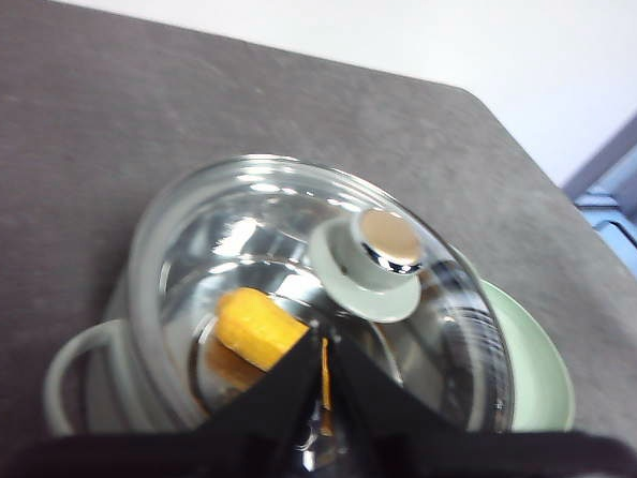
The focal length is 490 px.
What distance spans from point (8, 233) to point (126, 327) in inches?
8.52

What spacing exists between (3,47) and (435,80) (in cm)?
76.6

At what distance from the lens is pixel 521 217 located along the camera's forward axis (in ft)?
2.56

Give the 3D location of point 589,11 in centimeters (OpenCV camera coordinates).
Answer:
(55.6, -46.8, 99.6)

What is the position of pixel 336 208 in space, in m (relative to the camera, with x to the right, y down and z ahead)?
(0.014, -0.024, 0.378)

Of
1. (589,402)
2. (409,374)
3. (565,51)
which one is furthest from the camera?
(565,51)

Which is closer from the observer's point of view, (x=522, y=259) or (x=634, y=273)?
(x=522, y=259)

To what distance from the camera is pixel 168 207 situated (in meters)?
0.29

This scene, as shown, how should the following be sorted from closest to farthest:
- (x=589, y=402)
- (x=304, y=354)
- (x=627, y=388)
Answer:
(x=304, y=354), (x=589, y=402), (x=627, y=388)

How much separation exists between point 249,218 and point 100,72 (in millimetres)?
345

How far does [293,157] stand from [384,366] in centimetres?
34.0

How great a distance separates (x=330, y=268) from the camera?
0.26 m

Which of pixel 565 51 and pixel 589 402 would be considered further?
pixel 565 51

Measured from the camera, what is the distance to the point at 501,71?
1048mm

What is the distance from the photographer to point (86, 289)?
1.247ft

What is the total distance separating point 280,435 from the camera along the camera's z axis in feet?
0.25

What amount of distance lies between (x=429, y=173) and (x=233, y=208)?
0.48 meters

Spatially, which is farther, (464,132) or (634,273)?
(464,132)

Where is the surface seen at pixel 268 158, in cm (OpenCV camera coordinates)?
(-3.6, -5.9, 35.4)

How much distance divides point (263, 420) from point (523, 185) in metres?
0.87

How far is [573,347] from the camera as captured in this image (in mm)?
602

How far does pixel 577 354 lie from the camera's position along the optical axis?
597 mm

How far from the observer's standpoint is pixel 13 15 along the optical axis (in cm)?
57.0
